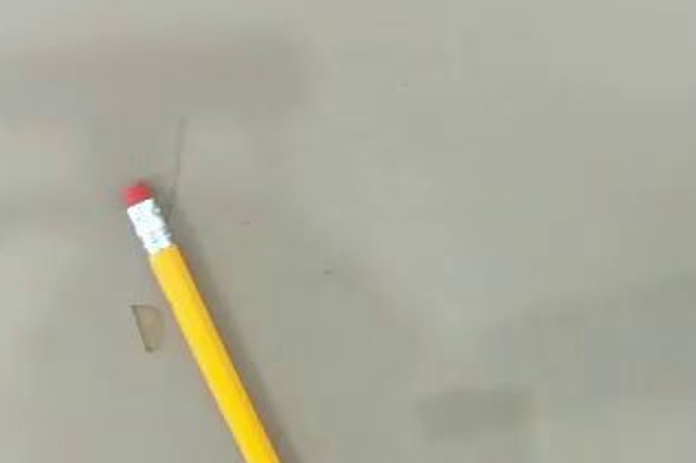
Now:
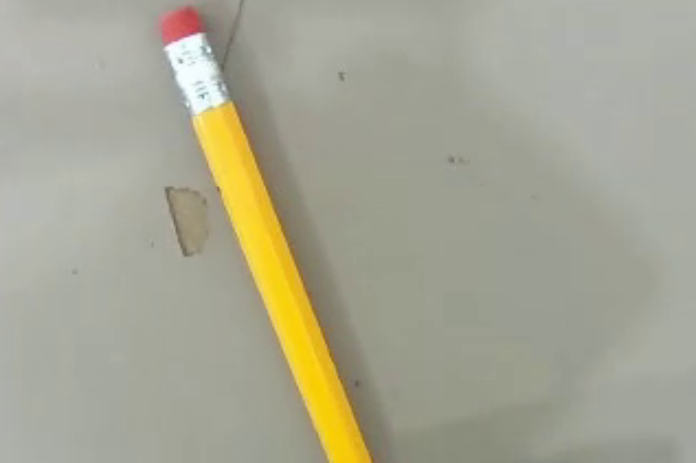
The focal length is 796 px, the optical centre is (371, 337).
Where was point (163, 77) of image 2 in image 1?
[126, 228]
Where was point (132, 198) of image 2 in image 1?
[109, 314]
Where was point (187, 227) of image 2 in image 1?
[149, 332]
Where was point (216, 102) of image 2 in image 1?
[164, 244]
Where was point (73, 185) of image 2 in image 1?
[66, 307]
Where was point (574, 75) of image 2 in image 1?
[408, 205]
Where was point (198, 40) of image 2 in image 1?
[150, 204]
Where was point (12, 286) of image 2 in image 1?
[23, 382]
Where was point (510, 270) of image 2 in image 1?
[377, 345]
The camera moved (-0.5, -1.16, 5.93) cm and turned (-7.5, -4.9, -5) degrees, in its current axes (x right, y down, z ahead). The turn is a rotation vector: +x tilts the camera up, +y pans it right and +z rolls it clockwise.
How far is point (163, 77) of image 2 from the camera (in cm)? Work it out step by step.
Same point in image 1: (126, 228)
Lens distortion: too large to triangulate
Depth ~ 12.7 cm
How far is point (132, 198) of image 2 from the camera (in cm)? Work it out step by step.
Same point in image 1: (109, 314)
Lens distortion: too large to triangulate
Depth ~ 13.5 cm
